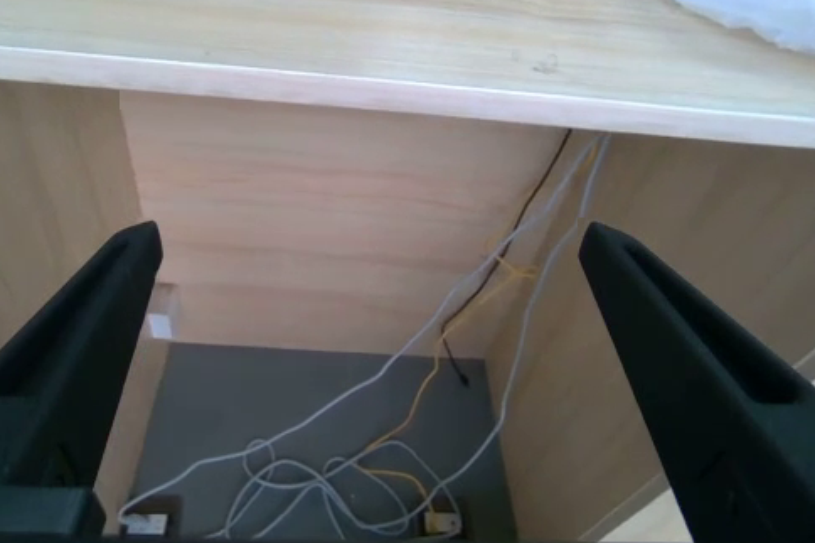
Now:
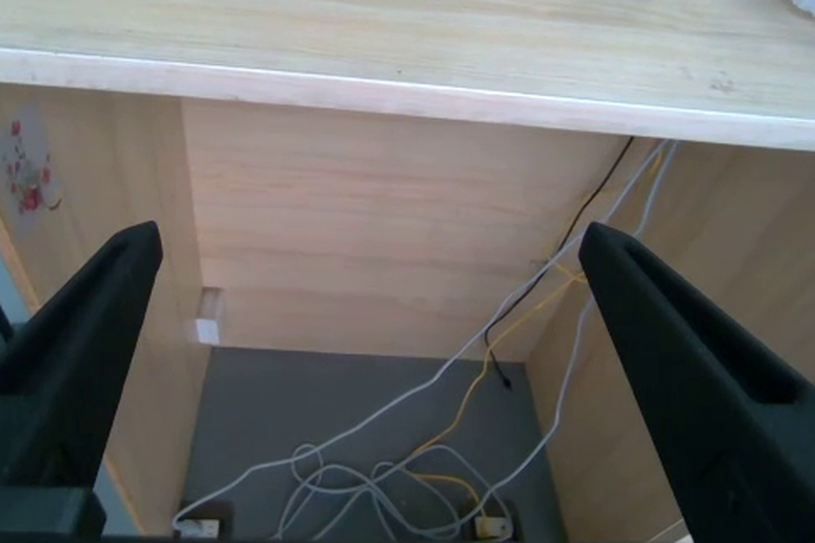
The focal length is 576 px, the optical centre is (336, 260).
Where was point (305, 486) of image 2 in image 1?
[255, 481]
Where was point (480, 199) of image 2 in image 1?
[424, 195]
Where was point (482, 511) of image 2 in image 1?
[429, 506]
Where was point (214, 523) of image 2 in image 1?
[162, 517]
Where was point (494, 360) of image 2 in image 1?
[450, 356]
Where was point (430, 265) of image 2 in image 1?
[380, 261]
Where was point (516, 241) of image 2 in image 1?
[463, 237]
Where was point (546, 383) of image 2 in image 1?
[500, 379]
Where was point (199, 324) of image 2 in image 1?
[152, 320]
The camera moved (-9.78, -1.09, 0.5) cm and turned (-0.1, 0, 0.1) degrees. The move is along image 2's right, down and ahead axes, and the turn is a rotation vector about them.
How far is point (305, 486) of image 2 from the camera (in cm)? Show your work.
Same point in image 1: (255, 481)
Lens distortion: small
Without the rotation = (255, 481) rotated by (0.1, 0, -0.1) degrees = (255, 480)
Parallax in x = 255 − 305 = -50 px
Pixels from centre = 255 − 336 = -81 px
Depth = (focal length × move right − pixels from centre × move ahead) / parallax = (576 × (-9.78) − (-81) × 0.5) / (-50) = (-5633.28 − (-40.5)) / (-50) = -5592.78 / (-50) = 111.9 cm
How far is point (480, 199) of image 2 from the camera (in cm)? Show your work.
Same point in image 1: (424, 195)
Lens distortion: small
Without the rotation = (424, 195) rotated by (0.1, 0, -0.1) degrees = (424, 194)
Parallax in x = 424 − 480 = -56 px
Pixels from centre = 424 − 336 = 88 px
Depth = (focal length × move right − pixels from centre × move ahead) / parallax = (576 × (-9.78) − 88 × 0.5) / (-56) = (-5633.28 − 44) / (-56) = -5677.28 / (-56) = 101.4 cm
